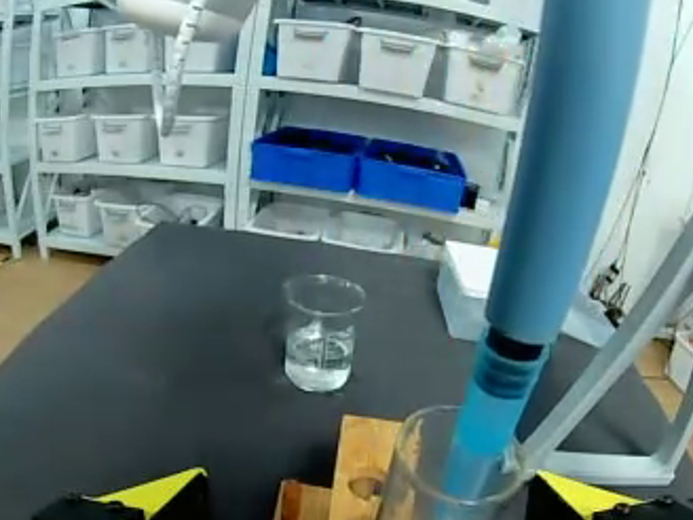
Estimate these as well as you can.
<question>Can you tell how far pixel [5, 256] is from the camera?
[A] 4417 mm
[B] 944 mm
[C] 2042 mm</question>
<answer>C</answer>
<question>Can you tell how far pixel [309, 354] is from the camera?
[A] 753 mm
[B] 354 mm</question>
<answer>B</answer>
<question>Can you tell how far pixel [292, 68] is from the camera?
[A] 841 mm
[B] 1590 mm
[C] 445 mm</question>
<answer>B</answer>
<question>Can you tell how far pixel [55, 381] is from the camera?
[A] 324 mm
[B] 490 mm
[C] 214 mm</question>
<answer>A</answer>
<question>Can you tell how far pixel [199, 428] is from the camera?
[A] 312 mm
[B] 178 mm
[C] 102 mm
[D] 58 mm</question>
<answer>A</answer>
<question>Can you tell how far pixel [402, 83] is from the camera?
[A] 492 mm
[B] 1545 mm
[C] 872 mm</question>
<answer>B</answer>
